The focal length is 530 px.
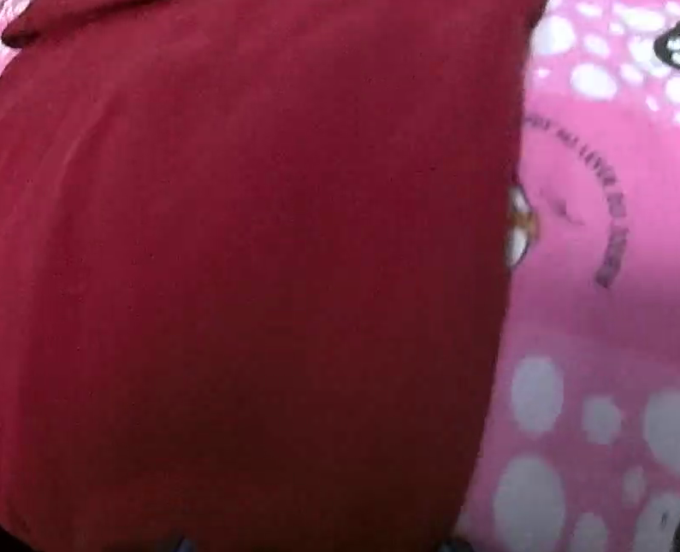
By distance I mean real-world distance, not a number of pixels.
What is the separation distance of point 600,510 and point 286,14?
0.21m

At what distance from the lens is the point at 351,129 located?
160 mm

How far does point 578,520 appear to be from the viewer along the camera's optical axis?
9.7 centimetres

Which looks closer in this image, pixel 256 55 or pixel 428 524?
pixel 428 524

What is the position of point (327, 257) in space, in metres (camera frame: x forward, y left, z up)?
(0.141, 0.003, 0.005)

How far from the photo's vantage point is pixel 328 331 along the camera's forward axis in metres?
0.13

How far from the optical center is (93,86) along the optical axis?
0.24m

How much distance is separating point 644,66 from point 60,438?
0.750 feet

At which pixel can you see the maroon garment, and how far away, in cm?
[232, 240], 15.5 cm

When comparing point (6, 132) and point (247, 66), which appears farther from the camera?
point (6, 132)

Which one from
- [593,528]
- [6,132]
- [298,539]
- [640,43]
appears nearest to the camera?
[593,528]

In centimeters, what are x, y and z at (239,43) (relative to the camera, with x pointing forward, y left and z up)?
(20.5, 4.0, 10.1)

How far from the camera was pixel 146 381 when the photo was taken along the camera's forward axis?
147 mm

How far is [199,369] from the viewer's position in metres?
0.14

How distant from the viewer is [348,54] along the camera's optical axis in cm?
17.8

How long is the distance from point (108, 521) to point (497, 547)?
4.65 inches

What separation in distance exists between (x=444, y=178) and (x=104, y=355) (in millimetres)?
117

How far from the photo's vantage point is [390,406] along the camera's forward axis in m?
0.12
